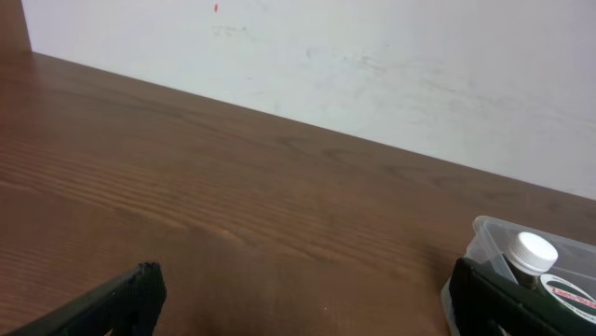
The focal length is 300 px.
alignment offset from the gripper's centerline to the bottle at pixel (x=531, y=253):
185 mm right, then 94 mm down
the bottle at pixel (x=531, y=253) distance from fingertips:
237 mm
